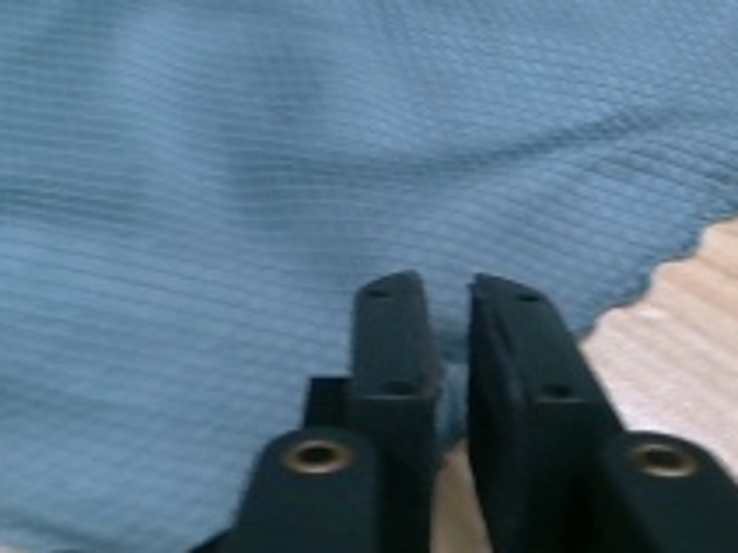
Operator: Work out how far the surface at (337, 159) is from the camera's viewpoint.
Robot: around 13.4 centimetres
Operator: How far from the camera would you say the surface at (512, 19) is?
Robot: around 16.1 centimetres
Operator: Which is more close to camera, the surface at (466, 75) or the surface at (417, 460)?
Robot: the surface at (417, 460)
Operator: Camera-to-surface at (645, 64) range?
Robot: around 15.6 centimetres
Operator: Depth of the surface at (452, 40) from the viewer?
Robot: around 15.7 centimetres
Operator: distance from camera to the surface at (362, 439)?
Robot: around 7.2 centimetres
